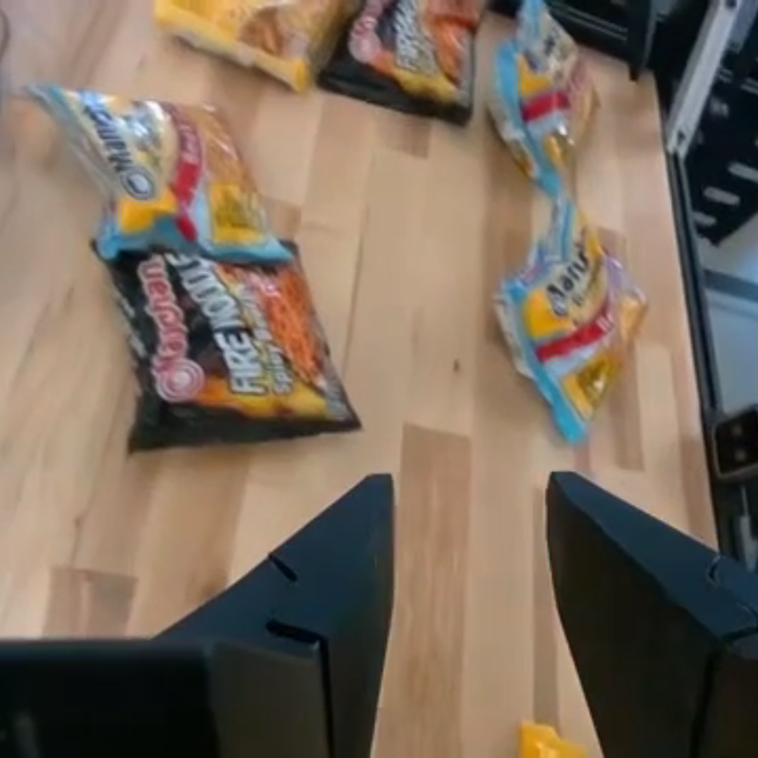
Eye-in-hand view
Side of the maroon-black packet located at (232, 373) with respect to the end effector: left or right?
A) right B) left
Answer: B
Project the fingertip-to-maroon-black packet located at (232, 373) vector onto the approach axis: how long is it?
A) 860 mm B) 125 mm C) 237 mm D) 452 mm
Answer: C
